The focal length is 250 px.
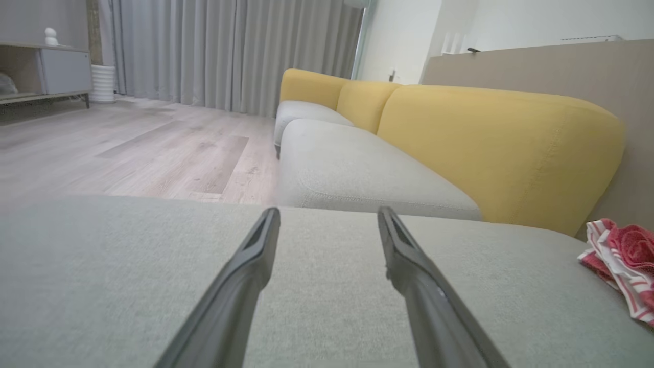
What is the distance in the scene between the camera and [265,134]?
247.5 centimetres

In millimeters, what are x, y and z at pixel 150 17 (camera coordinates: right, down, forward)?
(-2038, -2060, 2778)

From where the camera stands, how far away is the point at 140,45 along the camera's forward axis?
2.865 metres

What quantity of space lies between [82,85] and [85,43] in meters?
0.636

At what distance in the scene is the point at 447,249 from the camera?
0.358 m

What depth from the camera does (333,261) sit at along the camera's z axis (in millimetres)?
285

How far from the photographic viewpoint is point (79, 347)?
0.524 ft

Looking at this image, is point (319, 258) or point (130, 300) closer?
point (130, 300)

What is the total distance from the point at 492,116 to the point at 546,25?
2.940ft

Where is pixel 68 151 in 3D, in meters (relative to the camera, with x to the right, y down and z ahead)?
(-1.400, -0.238, 1.292)

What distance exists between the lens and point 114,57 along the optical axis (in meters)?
2.854

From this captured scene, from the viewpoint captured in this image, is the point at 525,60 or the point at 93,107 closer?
the point at 525,60

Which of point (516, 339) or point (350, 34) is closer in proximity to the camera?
point (516, 339)

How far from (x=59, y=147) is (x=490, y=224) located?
200.2 cm

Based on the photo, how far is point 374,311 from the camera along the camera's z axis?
230 millimetres

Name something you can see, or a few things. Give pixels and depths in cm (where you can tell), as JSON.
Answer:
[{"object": "yellow backrest", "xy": [500, 148], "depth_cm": 73.2}, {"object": "grey seat cushion", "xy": [101, 276], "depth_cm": 21.7}, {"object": "red-and-white garment", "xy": [621, 258]}]

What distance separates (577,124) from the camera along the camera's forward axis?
592 mm

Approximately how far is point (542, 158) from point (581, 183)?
0.146m
